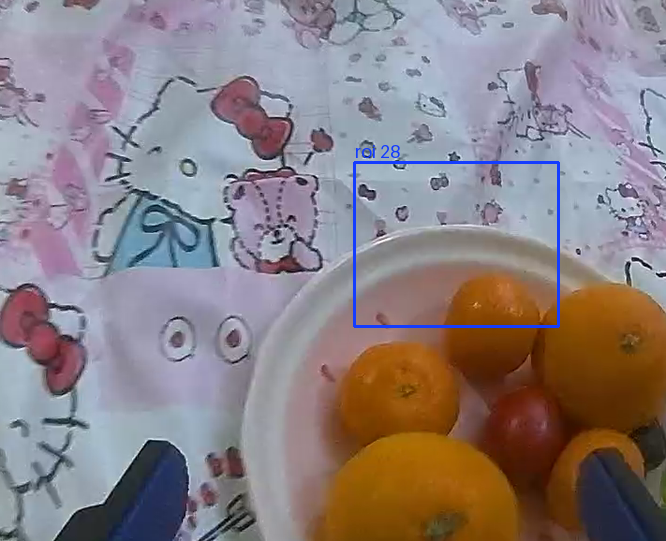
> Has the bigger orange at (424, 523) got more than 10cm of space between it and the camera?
Yes.
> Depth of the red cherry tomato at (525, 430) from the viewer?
21cm.
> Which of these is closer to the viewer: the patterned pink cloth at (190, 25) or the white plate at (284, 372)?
The white plate.
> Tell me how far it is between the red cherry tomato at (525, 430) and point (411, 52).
23cm.
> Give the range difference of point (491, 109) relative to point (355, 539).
15cm.
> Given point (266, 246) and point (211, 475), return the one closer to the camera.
Point (211, 475).
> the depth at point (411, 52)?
33cm.
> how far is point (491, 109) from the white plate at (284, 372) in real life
19cm.
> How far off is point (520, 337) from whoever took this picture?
22cm.
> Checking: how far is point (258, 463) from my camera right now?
19cm.
